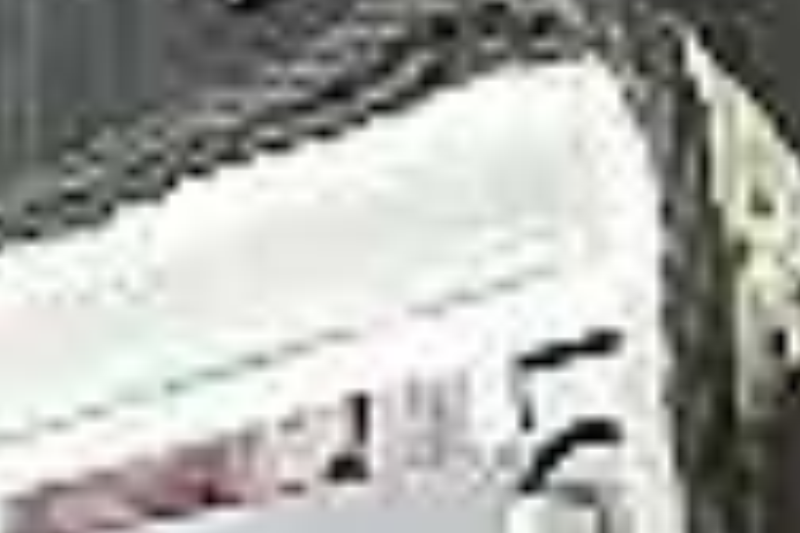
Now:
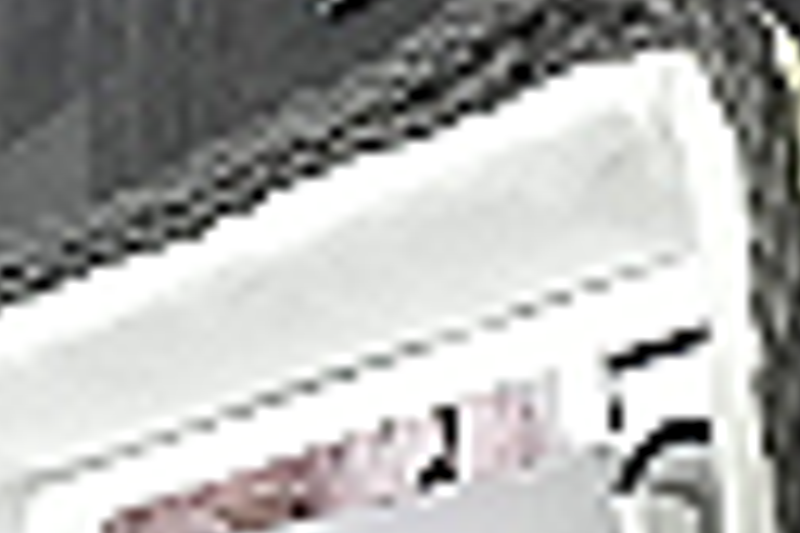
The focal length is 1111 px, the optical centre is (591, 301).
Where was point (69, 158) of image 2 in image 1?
out of view
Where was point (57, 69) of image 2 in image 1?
out of view
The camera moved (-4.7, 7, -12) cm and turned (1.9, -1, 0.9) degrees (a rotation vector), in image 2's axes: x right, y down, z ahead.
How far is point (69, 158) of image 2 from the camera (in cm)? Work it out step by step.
Match in image 1: out of view, so can't triangulate
Depth: about 151.9 cm
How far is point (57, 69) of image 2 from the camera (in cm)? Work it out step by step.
Match in image 1: out of view, so can't triangulate
Depth: about 157.8 cm
